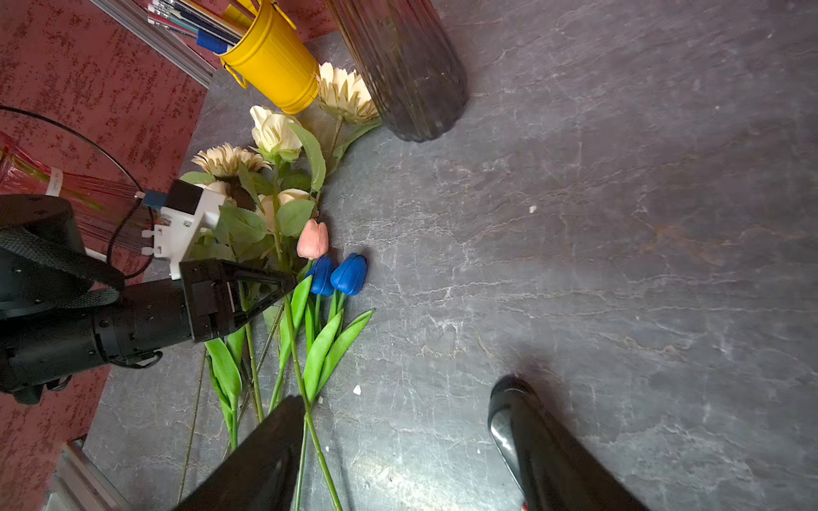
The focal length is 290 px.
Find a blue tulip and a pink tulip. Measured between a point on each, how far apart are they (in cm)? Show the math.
Blue tulip: at (347, 277), depth ≈ 30.3 cm
Pink tulip: at (313, 242), depth ≈ 33.8 cm
Gap across the image ≈ 5.9 cm
Depth gap = 33.8 - 30.3 = 3.5 cm
Total distance = √(gap across the image² + depth gap²) = √(5.9² + 3.5²) = 6.9 cm
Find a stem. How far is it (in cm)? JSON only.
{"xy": [288, 313], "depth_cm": 31.9}
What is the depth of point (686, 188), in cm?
22.1
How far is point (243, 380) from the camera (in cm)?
35.9
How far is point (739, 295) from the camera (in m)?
0.195
